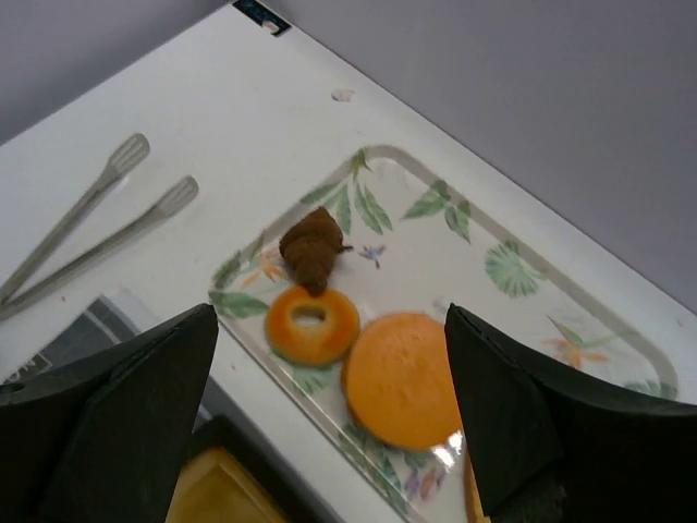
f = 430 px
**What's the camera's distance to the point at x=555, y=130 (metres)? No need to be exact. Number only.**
0.46

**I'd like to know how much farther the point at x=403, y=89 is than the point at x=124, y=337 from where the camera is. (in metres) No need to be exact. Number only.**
0.13

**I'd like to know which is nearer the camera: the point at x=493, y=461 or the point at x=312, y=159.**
point at x=493, y=461

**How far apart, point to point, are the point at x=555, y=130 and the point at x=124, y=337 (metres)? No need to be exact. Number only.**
0.52

